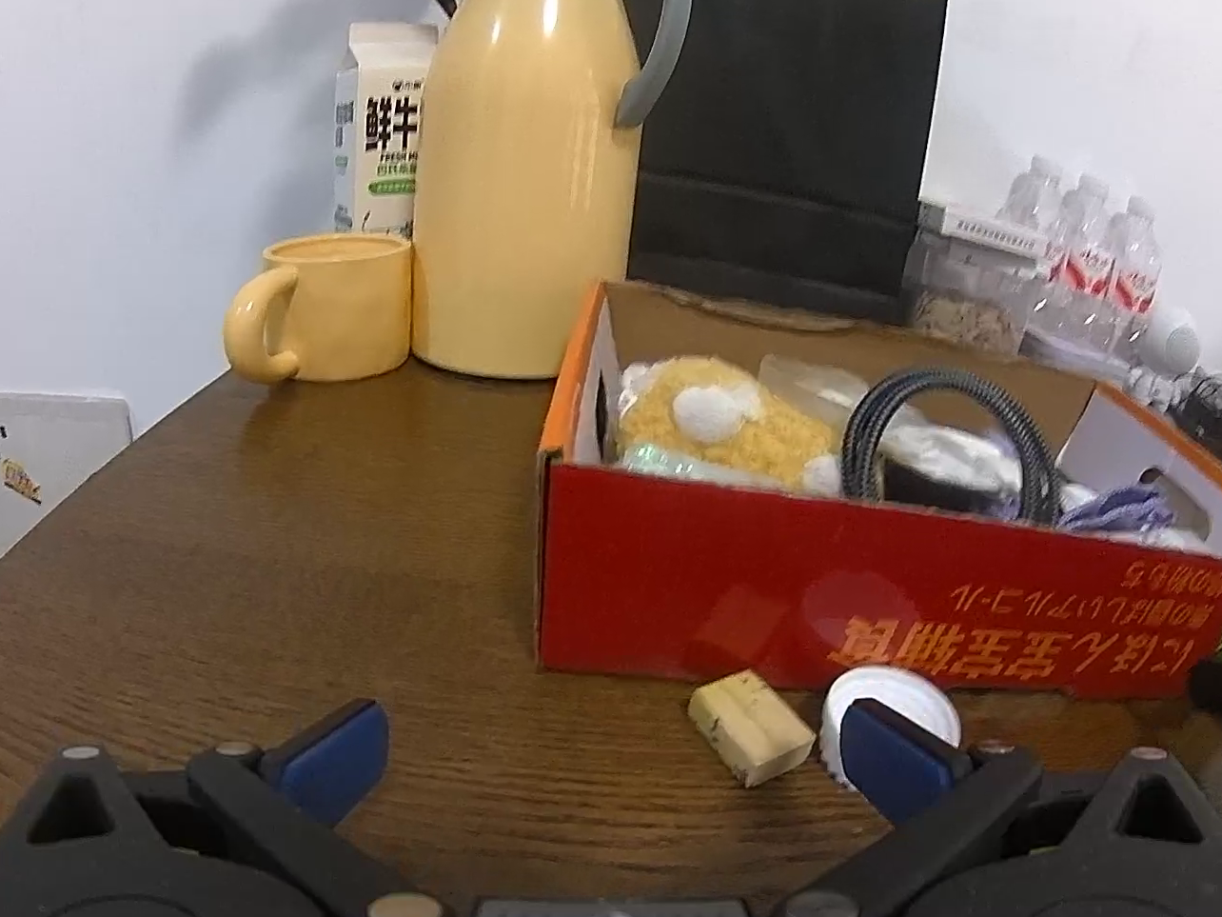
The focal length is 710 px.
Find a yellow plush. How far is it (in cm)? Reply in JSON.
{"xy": [696, 407], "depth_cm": 23.4}
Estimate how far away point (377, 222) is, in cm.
44.8
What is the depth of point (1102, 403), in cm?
36.9
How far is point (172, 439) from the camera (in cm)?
31.7
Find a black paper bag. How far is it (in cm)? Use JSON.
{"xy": [786, 131], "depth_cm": 46.7}
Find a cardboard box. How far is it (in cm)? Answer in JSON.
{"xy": [659, 574], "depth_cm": 18.9}
